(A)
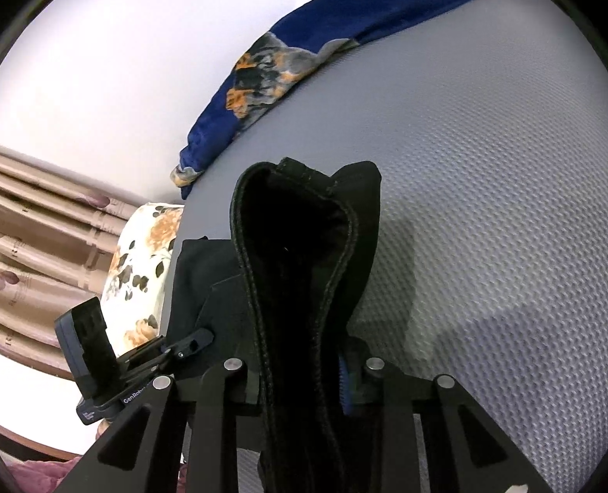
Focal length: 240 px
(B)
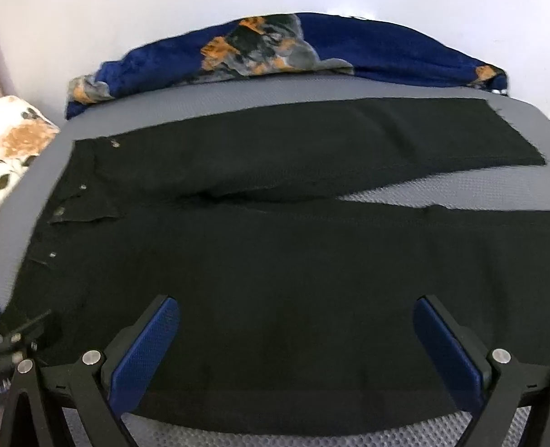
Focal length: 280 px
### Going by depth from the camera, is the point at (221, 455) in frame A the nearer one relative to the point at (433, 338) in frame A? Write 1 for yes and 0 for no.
1

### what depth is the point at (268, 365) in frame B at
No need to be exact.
Maybe 18 cm.

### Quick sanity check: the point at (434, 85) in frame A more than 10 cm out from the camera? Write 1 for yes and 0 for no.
1

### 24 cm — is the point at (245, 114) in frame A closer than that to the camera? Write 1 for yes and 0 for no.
0

